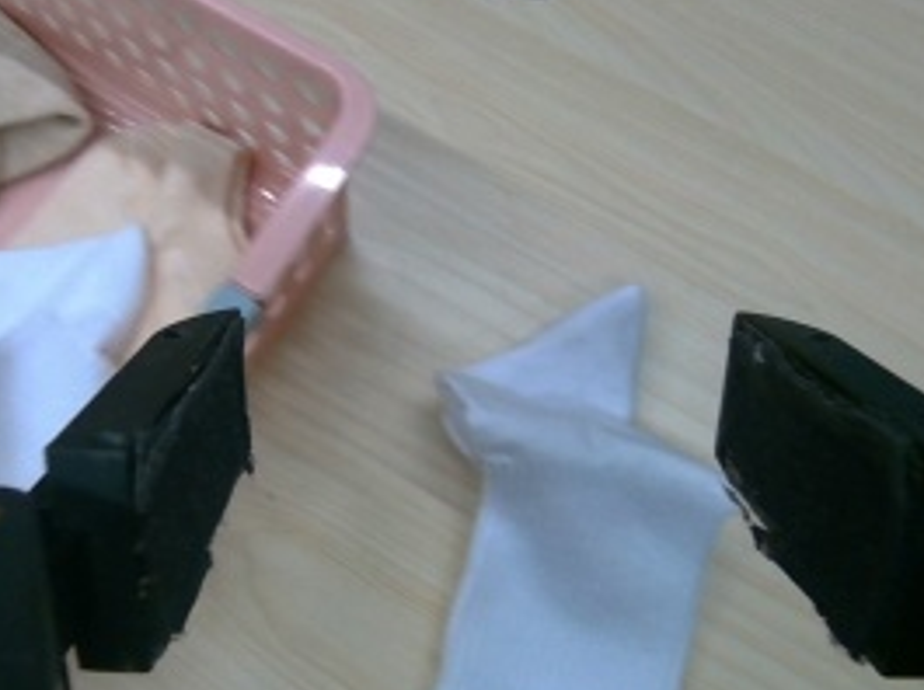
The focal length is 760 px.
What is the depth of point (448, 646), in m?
0.231
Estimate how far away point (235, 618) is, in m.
0.233
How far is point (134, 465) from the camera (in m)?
0.067
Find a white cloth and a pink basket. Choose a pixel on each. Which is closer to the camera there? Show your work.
White cloth: pixel (604, 510), depth ≈ 21.9 cm
Pink basket: pixel (176, 57), depth ≈ 24.2 cm
Compare the depths: 21.9 < 24.2
Closer: white cloth
